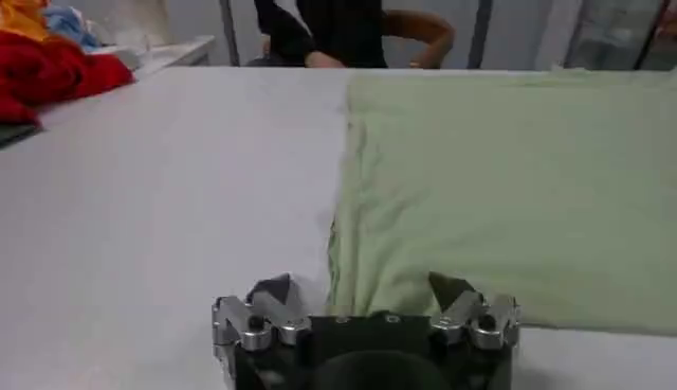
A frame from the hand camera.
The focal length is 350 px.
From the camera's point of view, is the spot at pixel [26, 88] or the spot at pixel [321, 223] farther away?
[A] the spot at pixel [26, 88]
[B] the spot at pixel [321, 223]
[A] the spot at pixel [26, 88]
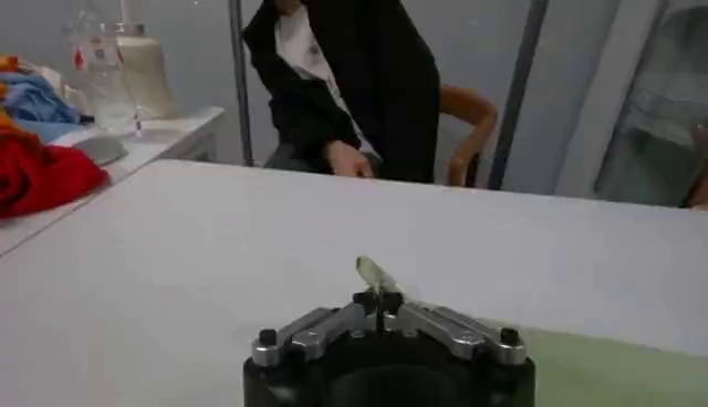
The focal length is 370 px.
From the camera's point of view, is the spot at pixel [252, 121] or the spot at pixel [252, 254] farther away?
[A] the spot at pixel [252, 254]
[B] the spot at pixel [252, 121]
[B] the spot at pixel [252, 121]
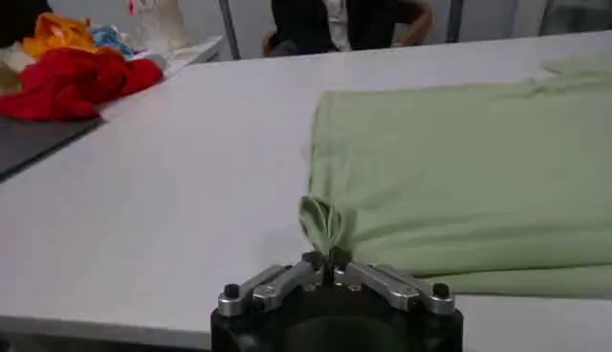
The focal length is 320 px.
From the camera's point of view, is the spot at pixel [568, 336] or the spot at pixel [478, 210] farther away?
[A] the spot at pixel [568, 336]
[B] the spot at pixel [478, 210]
[B] the spot at pixel [478, 210]
